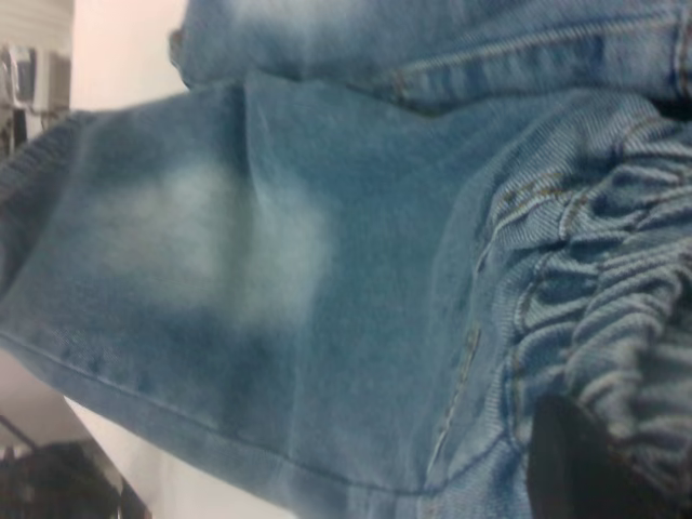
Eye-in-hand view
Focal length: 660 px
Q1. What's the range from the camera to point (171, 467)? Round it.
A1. Around 23 in.

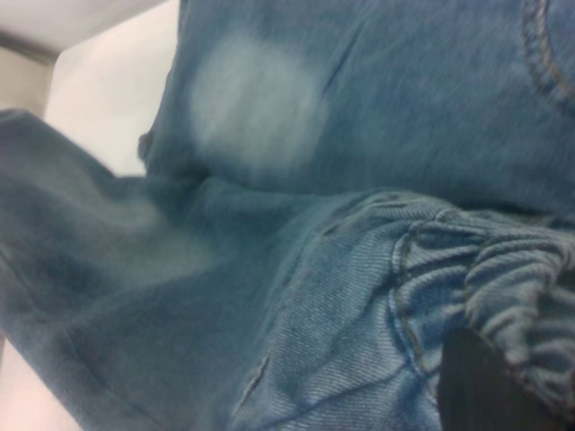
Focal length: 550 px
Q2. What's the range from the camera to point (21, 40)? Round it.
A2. Around 34 in.

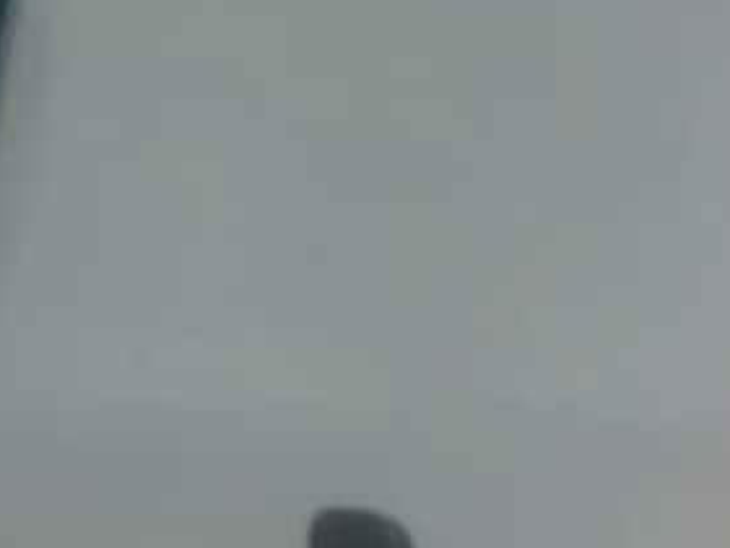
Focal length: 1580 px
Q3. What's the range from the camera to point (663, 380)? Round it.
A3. Around 21 in.

